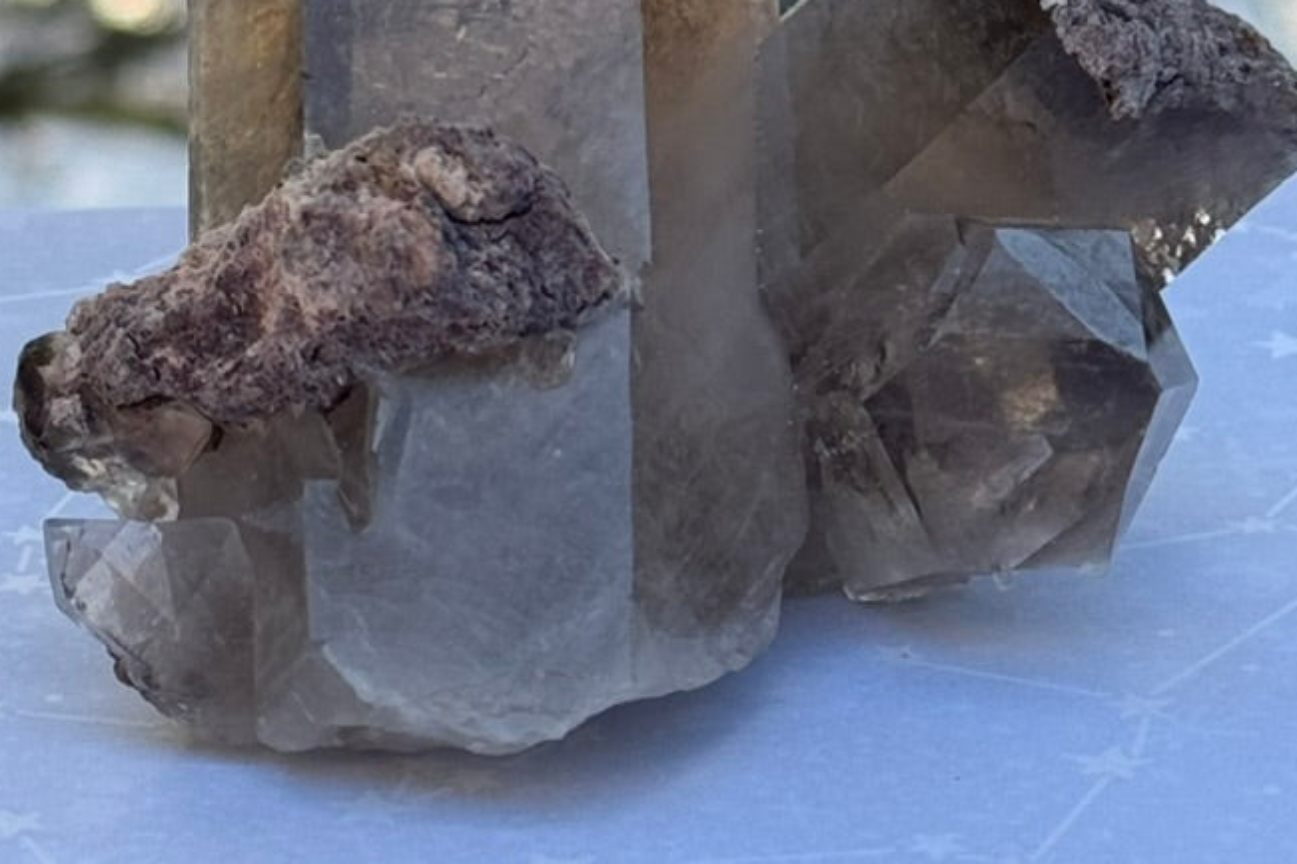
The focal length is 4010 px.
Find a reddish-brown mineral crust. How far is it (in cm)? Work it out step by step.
Pixel: (318, 296)
Edges: (24, 416), (569, 200)
Size in the image = √((569 − 24)² + (416 − 200)²) = 586 px
True size ≈ 3.0 cm
Distance = focal length × true size ÷ size in the image = 4010 × 3.0 ÷ 586 = 20.5 cm
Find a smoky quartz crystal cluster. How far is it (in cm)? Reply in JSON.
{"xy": [591, 106], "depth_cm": 21.9}
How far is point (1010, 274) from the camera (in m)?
0.226
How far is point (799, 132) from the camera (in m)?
0.236
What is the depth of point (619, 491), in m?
0.212
